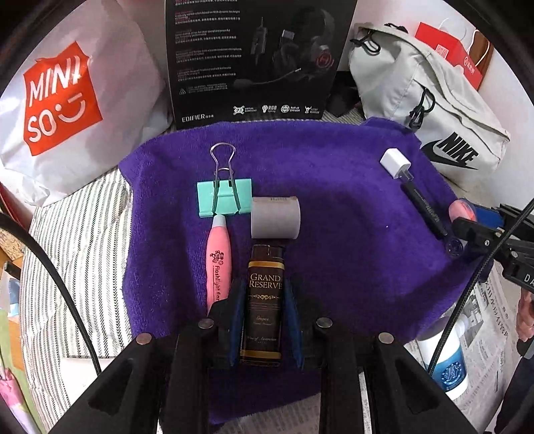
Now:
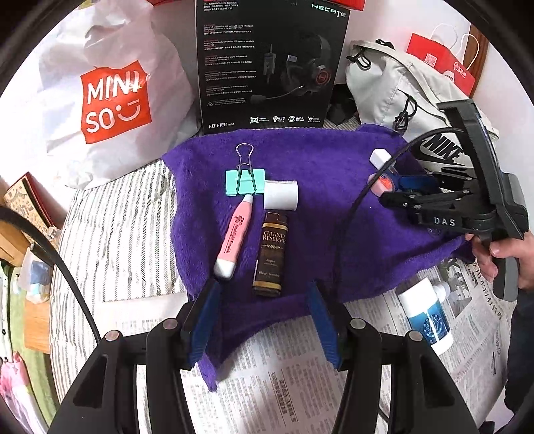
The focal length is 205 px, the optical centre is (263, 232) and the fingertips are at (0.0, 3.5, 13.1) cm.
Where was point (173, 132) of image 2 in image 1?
[137, 130]
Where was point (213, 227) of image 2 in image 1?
[182, 262]
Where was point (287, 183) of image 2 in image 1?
[284, 202]
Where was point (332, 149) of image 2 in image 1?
[334, 147]
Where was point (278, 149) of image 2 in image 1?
[268, 148]
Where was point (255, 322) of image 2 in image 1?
[247, 412]
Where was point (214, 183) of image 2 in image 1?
[183, 200]
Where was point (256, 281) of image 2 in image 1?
[244, 350]
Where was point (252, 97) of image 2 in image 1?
[236, 82]
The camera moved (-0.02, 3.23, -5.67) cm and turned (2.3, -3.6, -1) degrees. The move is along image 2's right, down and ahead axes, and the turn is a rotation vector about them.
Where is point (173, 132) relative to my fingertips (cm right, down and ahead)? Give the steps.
Same point in image 1: (137, 130)
Lens distortion: too large to triangulate
Estimated depth: about 23.7 cm
Right of the camera: about -12.4 cm
Down from the camera: about -13.7 cm
Offset = (right, down, depth) - fingertips = (-12.4, -13.7, 23.7) - (0.0, 3.5, 13.1) = (-12.4, -17.2, 10.6) cm
Is that point where the fingertips would close? no
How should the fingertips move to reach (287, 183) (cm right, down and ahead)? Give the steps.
Same point in image 1: (284, 202)
Lens distortion: small
With the camera's turn undone = (284, 202) rotated by (-2.3, 3.6, 1) degrees = (297, 211)
Parallax in y = 211 - 183 = 28 px
Pixels from centre = 211 - 232 = -21 px
Depth = (focal length * move down - pixels from centre * move ahead) / parallax = (205 * 3.23 - (-21) * (-5.67)) / 28 = (662.15 - 119.07) / 28 = 543.08 / 28 = 19.4 cm
Right of the camera = (x - centre x) * depth / focal length = (287 - 263) * 19.4 / 205 = 2.3 cm
Down from the camera = (y - centre y) * depth / focal length = (183 - 232) * 19.4 / 205 = -4.6 cm
Offset = (right, down, depth) - fingertips = (2.3, -4.6, 19.4) - (0.0, 3.5, 13.1) = (2.3, -8.1, 6.3) cm
Is that point where the fingertips would close? no
